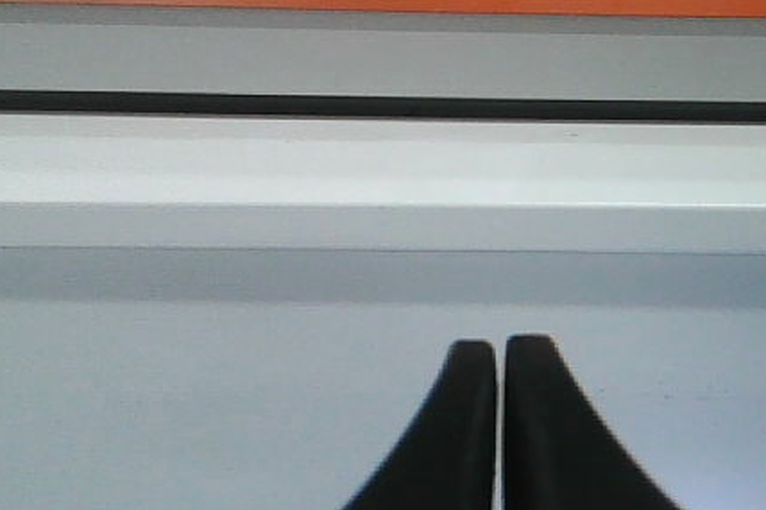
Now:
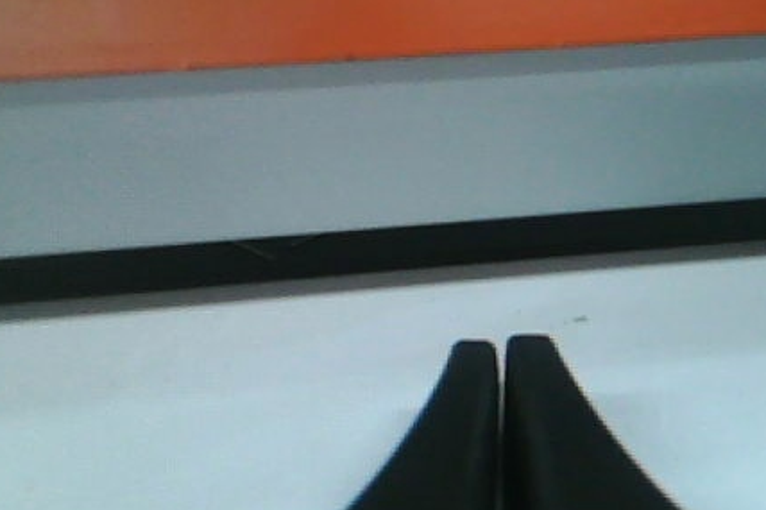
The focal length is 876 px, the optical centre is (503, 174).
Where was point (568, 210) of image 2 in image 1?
[601, 90]
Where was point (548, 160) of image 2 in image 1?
[594, 63]
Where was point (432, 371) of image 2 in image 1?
[537, 148]
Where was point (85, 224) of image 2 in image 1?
[401, 74]
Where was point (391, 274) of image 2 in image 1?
[520, 115]
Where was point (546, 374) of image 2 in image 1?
on the gripper
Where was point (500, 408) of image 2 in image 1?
on the gripper
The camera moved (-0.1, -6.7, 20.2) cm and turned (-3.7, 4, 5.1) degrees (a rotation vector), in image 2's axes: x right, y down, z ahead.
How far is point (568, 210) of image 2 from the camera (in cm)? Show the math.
Same point in image 1: (601, 90)
Lens distortion: small
With the camera's turn undone = (601, 90) rotated by (3.7, -4, -5.1) degrees = (530, 27)
Disparity in y = 27 - 210 = -183 px
Pixels from centre = 27 - 174 = -147 px
Depth = (focal length * move down - pixels from centre * move ahead) / disparity = (876 * (-6.7) - (-147) * 20.2) / (-183) = (-5869.2 - (-2969.4)) / (-183) = -2899.8 / (-183) = 15.8 cm
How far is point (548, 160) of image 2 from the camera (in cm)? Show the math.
Same point in image 1: (594, 63)
Lens distortion: small
With the camera's turn undone = (594, 63) rotated by (3.7, -4, -5.1) degrees = (520, 1)
Disparity in y = 1 - 160 = -159 px
Pixels from centre = 1 - 174 = -173 px
Depth = (focal length * move down - pixels from centre * move ahead) / disparity = (876 * (-6.7) - (-173) * 20.2) / (-159) = (-5869.2 - (-3494.6)) / (-159) = -2374.6 / (-159) = 14.9 cm
